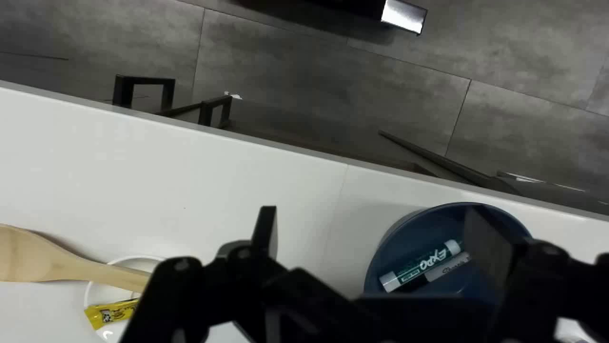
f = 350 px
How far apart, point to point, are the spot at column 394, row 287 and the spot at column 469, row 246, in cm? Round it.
25 centimeters
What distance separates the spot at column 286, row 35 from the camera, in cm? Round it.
118 centimeters
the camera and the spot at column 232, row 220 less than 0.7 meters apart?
yep
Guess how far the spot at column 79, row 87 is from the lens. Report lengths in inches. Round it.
47 inches
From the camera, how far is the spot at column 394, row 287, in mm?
385 millimeters
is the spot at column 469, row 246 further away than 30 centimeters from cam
nope
